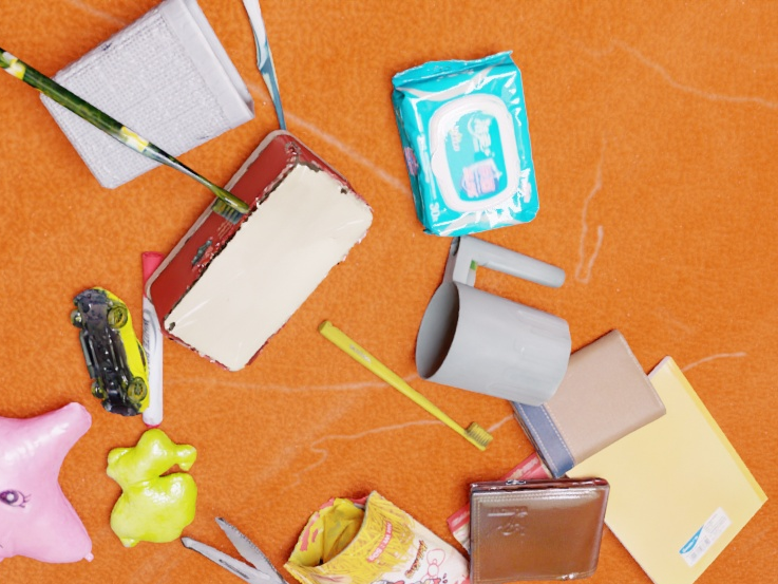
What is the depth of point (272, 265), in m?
0.677
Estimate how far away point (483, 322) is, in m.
0.751
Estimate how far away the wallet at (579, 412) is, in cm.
84.3
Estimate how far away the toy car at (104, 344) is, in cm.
75.1
